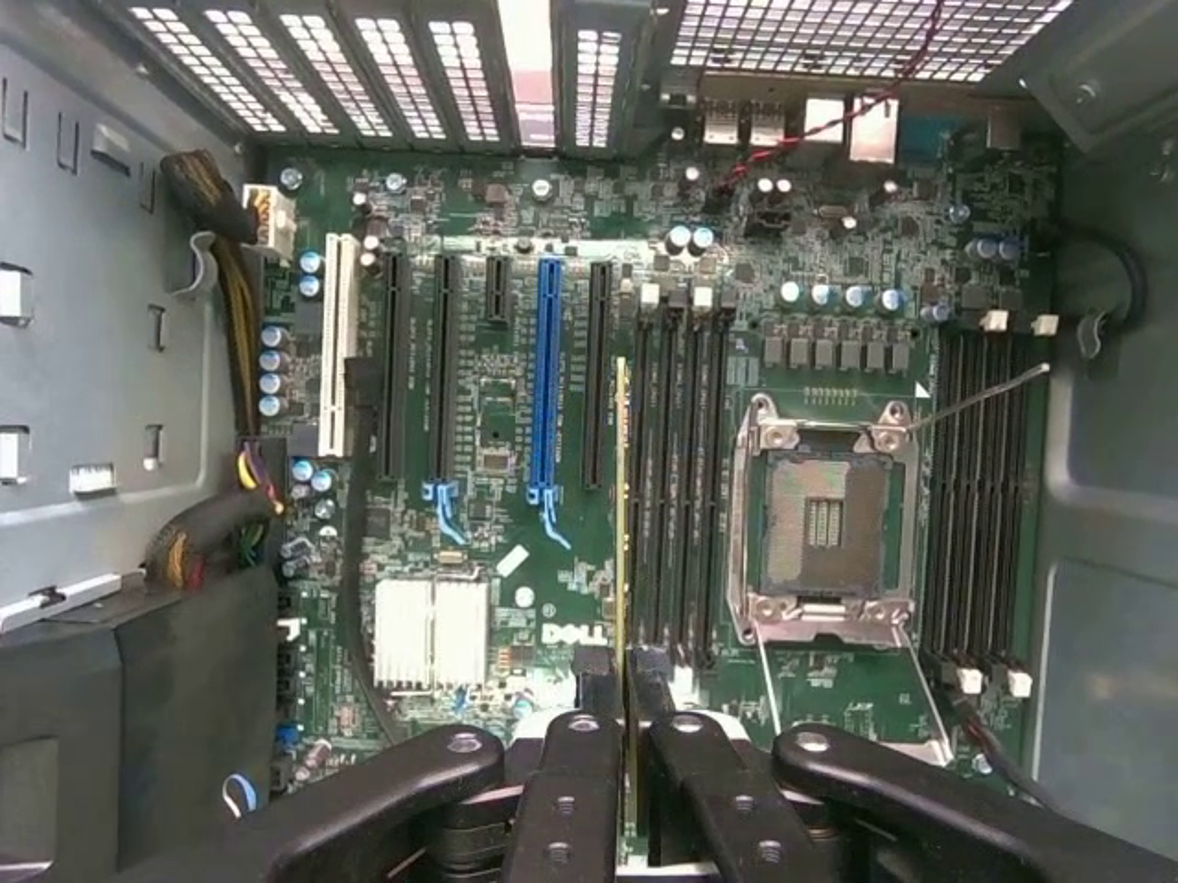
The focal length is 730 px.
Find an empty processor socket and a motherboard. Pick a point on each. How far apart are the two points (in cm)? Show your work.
Empty processor socket: at (823, 525), depth ≈ 29.6 cm
Motherboard: at (499, 424), depth ≈ 29.4 cm
Offset in the image plane ≈ 13.9 cm
Depth offset = 29.6 - 29.4 = 0.2 cm
Distance = √(offset in the image plane² + depth offset²) = √(13.9² + 0.2²) = 13.9 cm
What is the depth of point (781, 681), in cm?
30.1
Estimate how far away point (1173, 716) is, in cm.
23.4
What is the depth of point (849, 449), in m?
0.296
